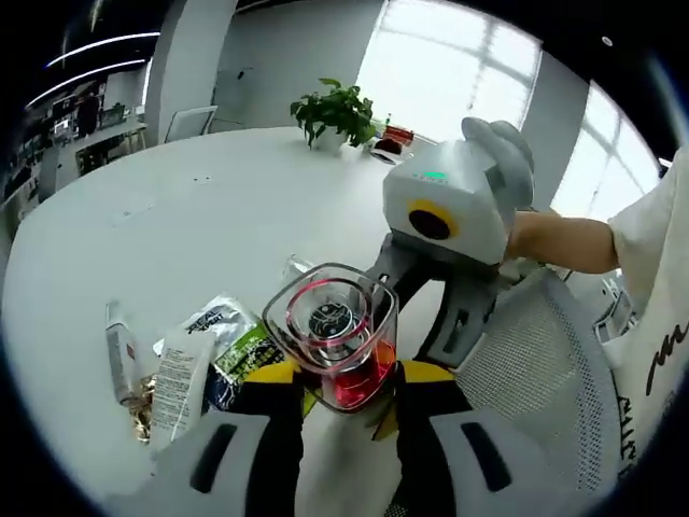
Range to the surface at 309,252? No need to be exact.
approx. 35 centimeters
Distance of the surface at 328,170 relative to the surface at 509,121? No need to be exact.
approx. 215 centimeters
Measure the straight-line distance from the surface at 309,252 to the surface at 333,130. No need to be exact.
approx. 72 centimeters
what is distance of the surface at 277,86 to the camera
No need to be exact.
approx. 212 centimeters
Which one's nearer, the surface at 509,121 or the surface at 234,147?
the surface at 234,147
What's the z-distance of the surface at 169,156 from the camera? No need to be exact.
approx. 55 centimeters
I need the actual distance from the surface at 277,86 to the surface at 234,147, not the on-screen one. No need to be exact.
approx. 223 centimeters
